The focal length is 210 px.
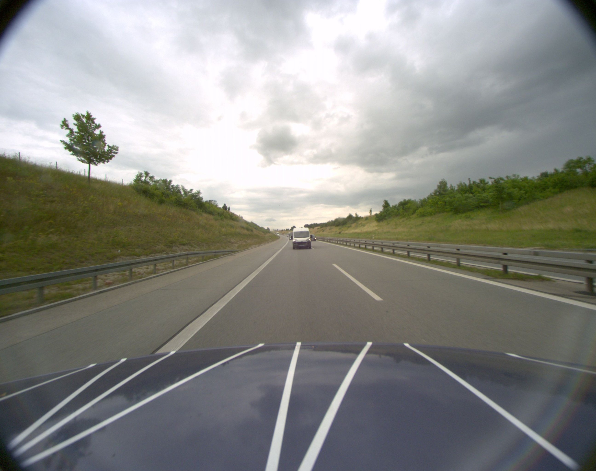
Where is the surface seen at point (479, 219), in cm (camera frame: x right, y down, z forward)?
(2675, -266, 3107)

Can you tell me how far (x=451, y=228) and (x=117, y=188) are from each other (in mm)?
45354

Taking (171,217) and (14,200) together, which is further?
(171,217)

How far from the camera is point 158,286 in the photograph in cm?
751

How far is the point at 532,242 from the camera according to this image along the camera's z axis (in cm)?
2003

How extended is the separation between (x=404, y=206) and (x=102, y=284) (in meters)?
81.0

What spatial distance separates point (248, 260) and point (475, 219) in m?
35.7

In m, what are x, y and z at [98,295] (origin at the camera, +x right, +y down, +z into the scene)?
(-6.01, 1.73, 6.26)

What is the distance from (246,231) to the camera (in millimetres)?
45839

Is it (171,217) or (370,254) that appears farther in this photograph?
(171,217)

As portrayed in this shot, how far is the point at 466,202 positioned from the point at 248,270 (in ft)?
144

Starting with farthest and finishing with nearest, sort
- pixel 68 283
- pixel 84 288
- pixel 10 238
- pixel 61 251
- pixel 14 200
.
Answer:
1. pixel 14 200
2. pixel 61 251
3. pixel 10 238
4. pixel 84 288
5. pixel 68 283

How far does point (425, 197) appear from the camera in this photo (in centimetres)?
6345

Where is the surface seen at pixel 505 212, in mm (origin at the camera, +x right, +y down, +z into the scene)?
(29573, -3618, 30056)

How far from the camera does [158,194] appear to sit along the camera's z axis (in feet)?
87.1

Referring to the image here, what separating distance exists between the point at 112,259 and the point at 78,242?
1.59 metres

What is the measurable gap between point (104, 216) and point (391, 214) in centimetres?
7579

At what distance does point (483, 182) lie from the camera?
40.7 metres

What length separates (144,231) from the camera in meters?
15.7

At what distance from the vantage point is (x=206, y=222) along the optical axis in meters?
29.8

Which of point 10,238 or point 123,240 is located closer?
point 10,238

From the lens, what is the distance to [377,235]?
57531 mm

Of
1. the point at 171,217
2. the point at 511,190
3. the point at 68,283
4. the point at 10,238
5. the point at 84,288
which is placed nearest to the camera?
the point at 68,283
